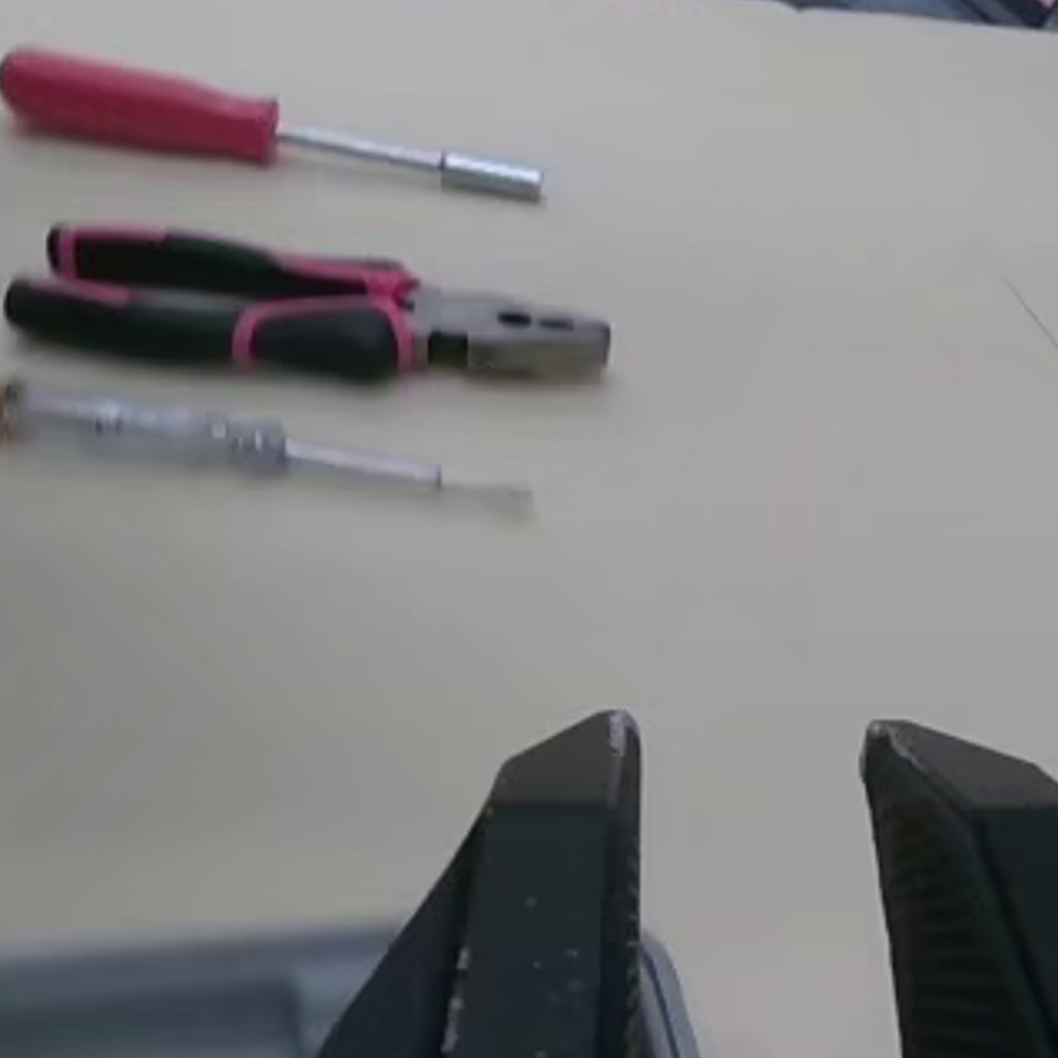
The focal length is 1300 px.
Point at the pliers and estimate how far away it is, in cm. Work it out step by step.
Pixel: (134, 293)
Edges: (13, 281), (607, 338)
Apparent size = √((607 − 13)² + (338 − 281)²) = 597 px
Physical size ≈ 15.1 cm
Depth = focal length × physical size ÷ apparent size = 1300 × 15.1 ÷ 597 = 32.9 cm
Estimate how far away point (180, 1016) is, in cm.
19.1
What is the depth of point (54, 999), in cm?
18.7
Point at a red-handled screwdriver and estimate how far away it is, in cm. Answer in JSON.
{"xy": [67, 94], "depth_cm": 40.4}
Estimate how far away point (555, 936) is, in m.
0.07
